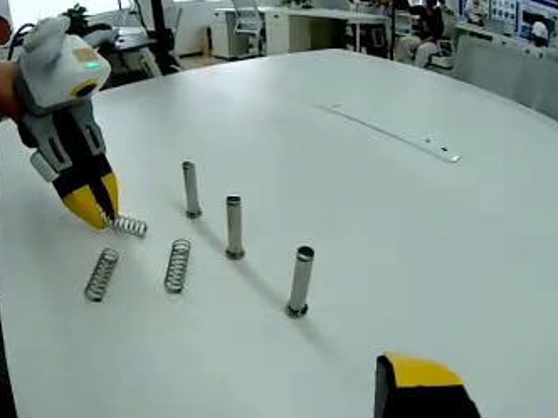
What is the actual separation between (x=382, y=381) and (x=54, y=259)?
302mm

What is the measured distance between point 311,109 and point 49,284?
525mm

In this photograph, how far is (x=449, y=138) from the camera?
0.555 metres

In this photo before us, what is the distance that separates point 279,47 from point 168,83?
342.6 centimetres

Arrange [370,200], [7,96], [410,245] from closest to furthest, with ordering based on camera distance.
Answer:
[7,96]
[410,245]
[370,200]

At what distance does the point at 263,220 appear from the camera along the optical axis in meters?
0.353

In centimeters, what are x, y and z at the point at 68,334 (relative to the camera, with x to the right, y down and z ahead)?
(-15.1, 9.7, 21.7)

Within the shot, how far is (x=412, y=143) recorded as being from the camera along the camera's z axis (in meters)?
0.524

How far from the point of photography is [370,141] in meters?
0.525

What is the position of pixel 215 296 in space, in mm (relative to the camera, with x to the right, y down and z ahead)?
(-47, 68, 268)

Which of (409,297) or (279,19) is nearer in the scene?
(409,297)

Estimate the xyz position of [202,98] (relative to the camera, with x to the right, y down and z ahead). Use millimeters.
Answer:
(-150, -228, 689)

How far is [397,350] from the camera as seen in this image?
0.233m

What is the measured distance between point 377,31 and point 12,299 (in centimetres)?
435.5

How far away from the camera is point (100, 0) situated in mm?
3526

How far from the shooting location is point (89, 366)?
0.200 meters

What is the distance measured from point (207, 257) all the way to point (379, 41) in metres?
4.240

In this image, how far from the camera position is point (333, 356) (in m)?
0.229

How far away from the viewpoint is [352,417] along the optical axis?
19.0 cm

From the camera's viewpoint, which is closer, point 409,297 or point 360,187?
point 409,297

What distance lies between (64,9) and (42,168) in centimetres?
454.8

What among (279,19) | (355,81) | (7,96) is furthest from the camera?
(279,19)

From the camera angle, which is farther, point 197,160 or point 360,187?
point 197,160
